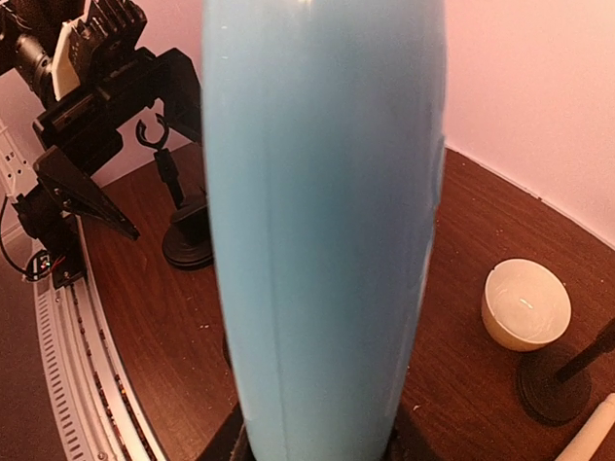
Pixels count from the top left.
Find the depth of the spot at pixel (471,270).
42.6 centimetres
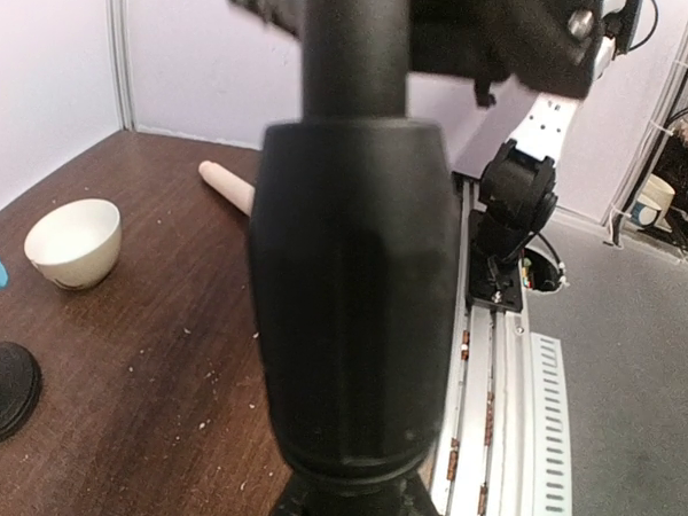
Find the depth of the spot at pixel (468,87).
55.6 centimetres
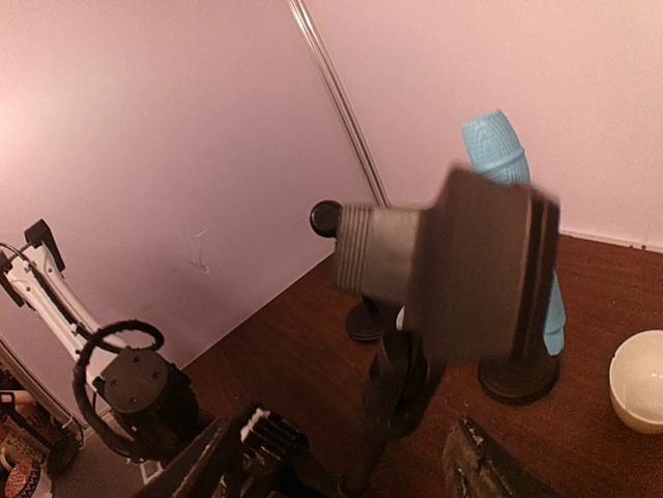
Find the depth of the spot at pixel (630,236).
47.0 centimetres
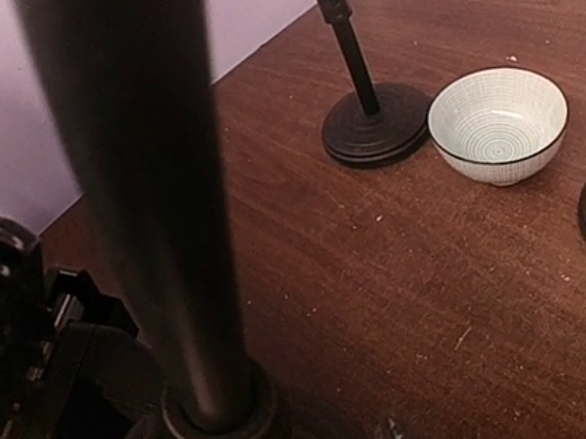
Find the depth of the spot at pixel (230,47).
72.4 centimetres
